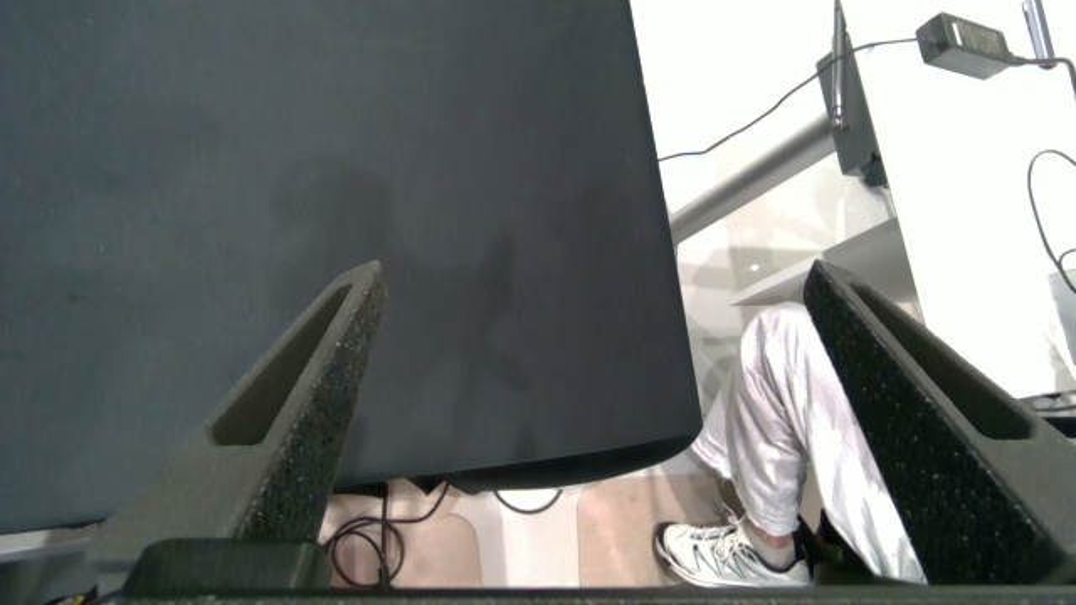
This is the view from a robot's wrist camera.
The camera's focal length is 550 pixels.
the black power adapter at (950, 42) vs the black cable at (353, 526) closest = the black power adapter
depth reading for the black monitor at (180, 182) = 12 inches
